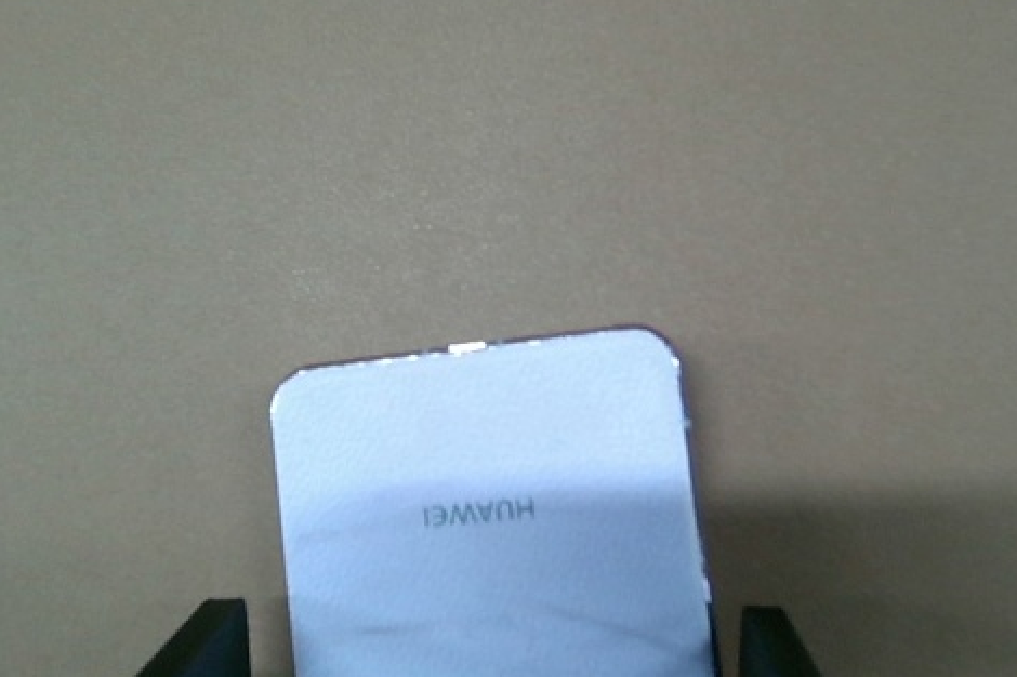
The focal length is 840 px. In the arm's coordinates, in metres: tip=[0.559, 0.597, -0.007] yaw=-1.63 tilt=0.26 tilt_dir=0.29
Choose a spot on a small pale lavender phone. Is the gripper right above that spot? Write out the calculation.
Small pale lavender phone: pixel (492, 578)
Spot straight below the gripper: (502, 625)
Error right in the picture ≈ 0.001 m
Error up in the picture ≈ 0.012 m
Picture right, in the arm's axes = (cos(yaw), sin(yaw)) = (cos(-1.63), sin(-1.63)) = (-0.059, -0.998)
Picture up, in the arm's axes = (-sin(yaw), cos(yaw)) = (0.998, -0.059)
Move = error right * picture right + error up * picture up = 0.001 * (-0.059, -0.998) + 0.012 * (0.998, -0.059) = (0.012, -0.002) m
Goal = tip + move = (0.559, 0.597) + (0.012, -0.002) = (0.571, 0.595) m
Length of the move = sqrt(0.012^2 + (-0.002)^2) = 0.012 m
Lined up (within 0.02 m)? 0.012 < 0.02, so yes
